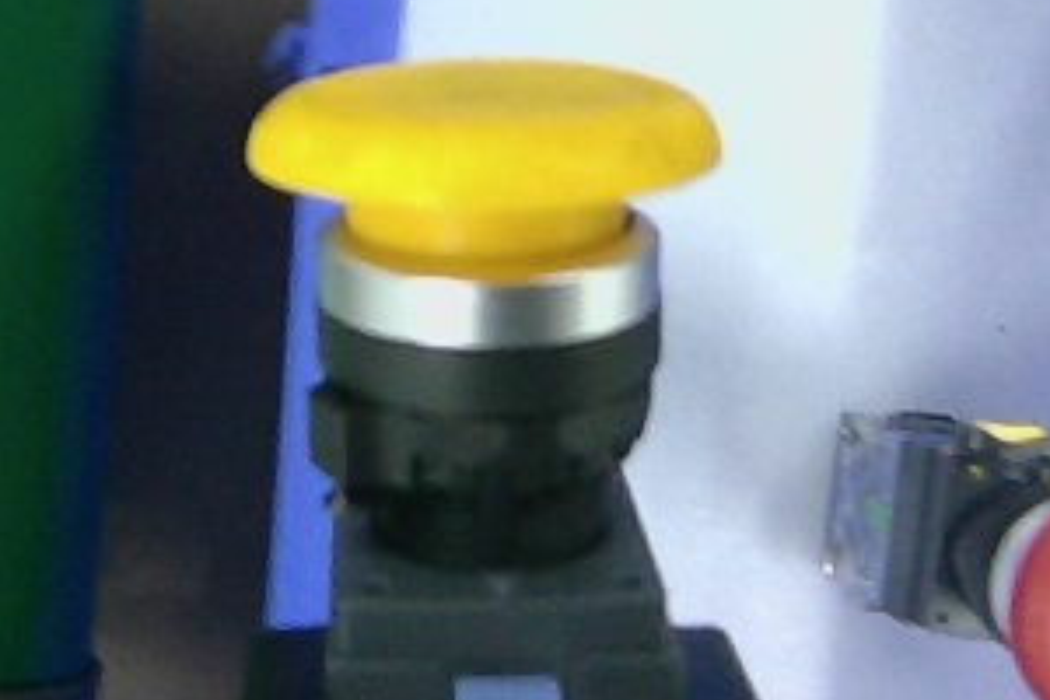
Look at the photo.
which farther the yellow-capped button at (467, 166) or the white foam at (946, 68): white foam
